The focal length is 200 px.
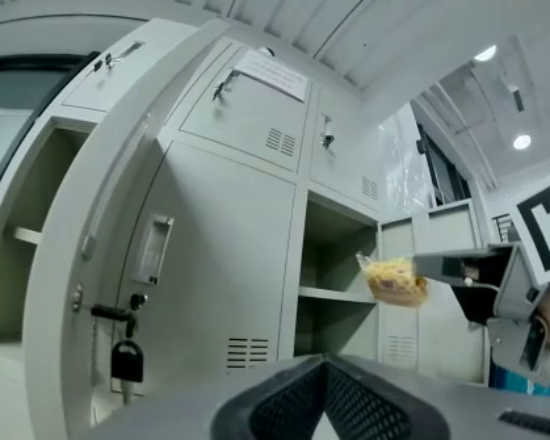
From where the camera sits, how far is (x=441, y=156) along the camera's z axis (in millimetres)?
3575

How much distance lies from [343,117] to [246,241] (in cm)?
54.5

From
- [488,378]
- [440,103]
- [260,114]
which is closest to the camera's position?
[488,378]

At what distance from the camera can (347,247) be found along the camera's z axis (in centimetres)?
68.9

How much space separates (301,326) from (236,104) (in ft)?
2.489

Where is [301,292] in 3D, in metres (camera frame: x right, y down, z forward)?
(0.054, 0.157, 0.409)

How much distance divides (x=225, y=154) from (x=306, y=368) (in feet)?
1.292

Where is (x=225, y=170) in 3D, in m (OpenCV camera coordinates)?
(-0.095, -0.095, 0.385)

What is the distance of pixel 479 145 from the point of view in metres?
3.494

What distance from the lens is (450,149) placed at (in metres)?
3.513

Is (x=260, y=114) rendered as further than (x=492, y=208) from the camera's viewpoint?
No

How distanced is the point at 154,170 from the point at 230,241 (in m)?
0.182

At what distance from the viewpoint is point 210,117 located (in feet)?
1.370

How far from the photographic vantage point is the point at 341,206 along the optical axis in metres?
0.483

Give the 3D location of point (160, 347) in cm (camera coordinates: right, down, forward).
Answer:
(-17.5, 17.2, 24.0)

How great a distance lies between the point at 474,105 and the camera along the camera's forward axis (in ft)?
9.362

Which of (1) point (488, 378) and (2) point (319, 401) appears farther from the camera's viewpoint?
(1) point (488, 378)

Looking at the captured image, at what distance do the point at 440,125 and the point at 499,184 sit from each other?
11.953 ft

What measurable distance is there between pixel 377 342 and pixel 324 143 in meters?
0.546

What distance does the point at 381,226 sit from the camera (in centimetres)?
50.8

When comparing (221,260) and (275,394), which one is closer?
(275,394)

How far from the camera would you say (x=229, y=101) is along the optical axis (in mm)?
453

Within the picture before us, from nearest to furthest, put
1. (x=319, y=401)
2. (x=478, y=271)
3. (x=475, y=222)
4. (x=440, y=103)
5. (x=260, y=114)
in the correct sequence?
(x=319, y=401) < (x=478, y=271) < (x=475, y=222) < (x=260, y=114) < (x=440, y=103)
